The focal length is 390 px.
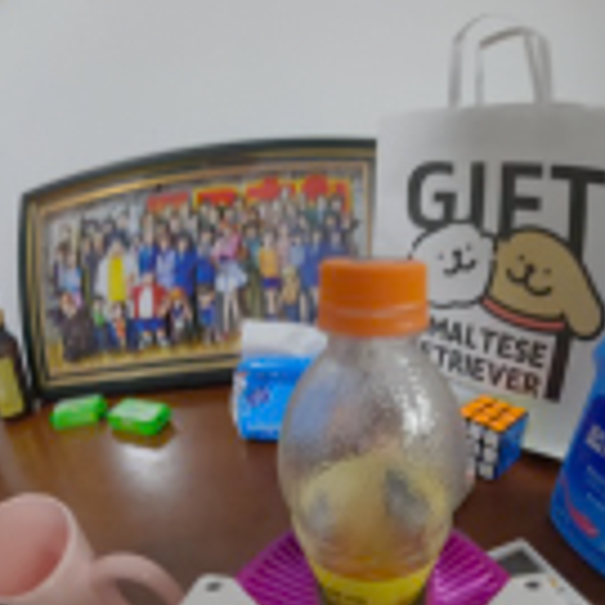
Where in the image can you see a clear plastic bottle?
(369, 477)

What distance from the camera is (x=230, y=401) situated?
0.51 metres

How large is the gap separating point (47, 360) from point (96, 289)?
15.4 centimetres

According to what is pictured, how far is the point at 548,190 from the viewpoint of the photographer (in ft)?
0.94

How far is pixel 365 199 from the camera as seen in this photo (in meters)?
0.58

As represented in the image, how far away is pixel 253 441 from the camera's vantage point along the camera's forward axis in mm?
405

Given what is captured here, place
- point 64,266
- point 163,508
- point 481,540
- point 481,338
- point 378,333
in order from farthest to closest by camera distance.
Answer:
point 64,266
point 481,338
point 163,508
point 481,540
point 378,333

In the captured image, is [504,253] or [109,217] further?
[109,217]

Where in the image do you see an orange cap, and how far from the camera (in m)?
(374, 298), 0.085 m

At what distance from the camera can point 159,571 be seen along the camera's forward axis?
153 millimetres

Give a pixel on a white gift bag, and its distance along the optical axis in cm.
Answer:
(508, 230), 32.5 cm

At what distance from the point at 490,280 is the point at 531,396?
0.12 metres

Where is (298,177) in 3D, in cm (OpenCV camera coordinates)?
(-1.3, -19.0, 57.1)

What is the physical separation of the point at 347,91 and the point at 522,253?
428 mm

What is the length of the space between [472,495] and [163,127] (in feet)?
2.18

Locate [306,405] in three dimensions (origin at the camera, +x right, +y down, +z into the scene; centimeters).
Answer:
(0.1, 2.4, 9.1)

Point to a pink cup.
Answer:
(51,562)

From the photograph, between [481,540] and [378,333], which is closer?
[378,333]

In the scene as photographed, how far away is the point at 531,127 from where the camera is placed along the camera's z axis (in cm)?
28.8

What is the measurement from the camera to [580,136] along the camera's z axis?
0.25m

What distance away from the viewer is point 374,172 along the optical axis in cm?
57.2
